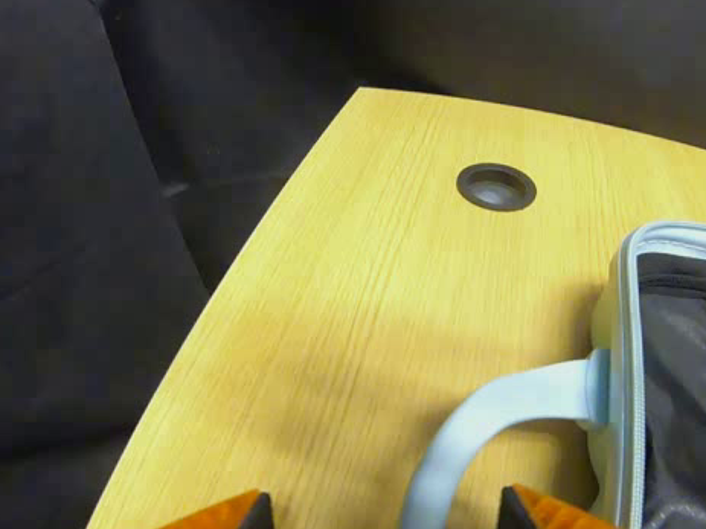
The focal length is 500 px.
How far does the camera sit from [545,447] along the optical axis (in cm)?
17.5

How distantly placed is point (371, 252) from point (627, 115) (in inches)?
10.83

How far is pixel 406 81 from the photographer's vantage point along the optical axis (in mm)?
392

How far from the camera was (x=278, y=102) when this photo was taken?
1.394ft

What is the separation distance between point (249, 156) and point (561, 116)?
0.297 metres

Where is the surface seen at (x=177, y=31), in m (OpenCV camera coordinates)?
(-0.156, -0.230, 0.356)

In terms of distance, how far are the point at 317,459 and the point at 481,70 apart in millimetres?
349

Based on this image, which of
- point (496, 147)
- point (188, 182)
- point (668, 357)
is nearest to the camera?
point (668, 357)

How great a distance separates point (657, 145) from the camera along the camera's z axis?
34.3cm

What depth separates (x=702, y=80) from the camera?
0.968 ft

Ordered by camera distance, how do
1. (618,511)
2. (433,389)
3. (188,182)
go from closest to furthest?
(618,511)
(433,389)
(188,182)

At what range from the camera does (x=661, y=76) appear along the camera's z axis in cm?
31.0

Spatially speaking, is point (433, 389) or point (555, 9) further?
point (555, 9)

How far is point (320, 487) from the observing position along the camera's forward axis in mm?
171

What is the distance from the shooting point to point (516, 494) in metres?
0.123

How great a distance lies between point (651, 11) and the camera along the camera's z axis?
0.270 meters

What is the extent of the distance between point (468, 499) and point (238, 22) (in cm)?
41.7

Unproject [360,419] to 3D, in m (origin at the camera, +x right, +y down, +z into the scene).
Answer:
(0.002, 0.074, 0.193)

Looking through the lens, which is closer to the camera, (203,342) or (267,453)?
(267,453)

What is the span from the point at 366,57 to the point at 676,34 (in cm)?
25.9

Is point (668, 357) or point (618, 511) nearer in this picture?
point (618, 511)

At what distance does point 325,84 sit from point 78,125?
0.724 feet

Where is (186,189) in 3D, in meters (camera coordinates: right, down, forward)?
(-0.175, -0.090, 0.483)
